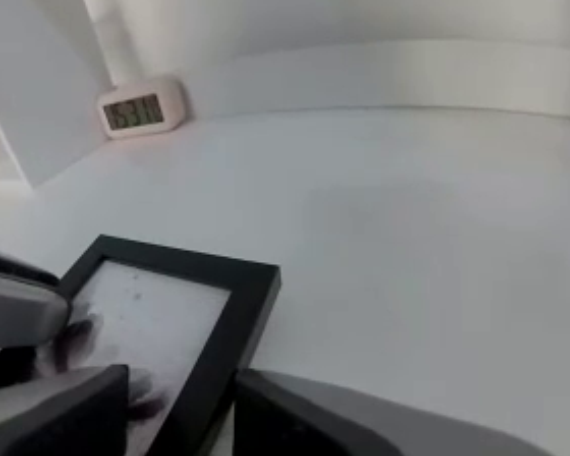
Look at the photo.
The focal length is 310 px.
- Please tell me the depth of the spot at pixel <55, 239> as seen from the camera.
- 213 millimetres
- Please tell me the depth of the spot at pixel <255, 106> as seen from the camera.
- 434 millimetres
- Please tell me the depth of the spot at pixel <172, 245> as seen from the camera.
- 196 millimetres
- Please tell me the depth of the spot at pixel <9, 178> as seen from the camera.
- 356 millimetres
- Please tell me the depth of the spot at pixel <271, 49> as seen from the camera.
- 425 millimetres
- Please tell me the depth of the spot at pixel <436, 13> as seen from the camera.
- 344 millimetres
